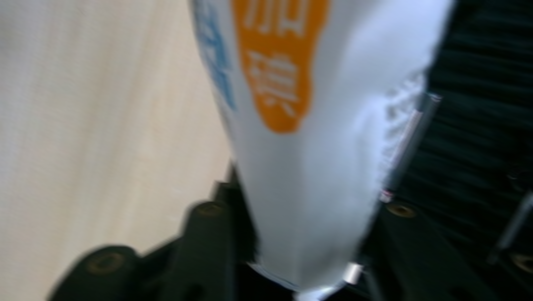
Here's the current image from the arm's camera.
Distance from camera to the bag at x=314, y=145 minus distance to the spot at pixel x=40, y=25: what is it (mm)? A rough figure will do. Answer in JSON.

{"result_mm": -86}

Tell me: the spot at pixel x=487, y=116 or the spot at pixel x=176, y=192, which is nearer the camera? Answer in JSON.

{"result": "spot at pixel x=176, y=192"}

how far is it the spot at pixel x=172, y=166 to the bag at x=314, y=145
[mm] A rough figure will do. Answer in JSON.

{"result_mm": 279}

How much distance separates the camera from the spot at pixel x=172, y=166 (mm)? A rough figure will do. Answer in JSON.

{"result_mm": 305}

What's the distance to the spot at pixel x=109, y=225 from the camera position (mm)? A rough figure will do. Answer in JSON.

{"result_mm": 243}

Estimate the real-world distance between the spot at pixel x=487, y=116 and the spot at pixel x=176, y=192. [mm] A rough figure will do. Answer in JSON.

{"result_mm": 2487}

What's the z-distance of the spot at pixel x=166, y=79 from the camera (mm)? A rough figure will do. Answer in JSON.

{"result_mm": 238}

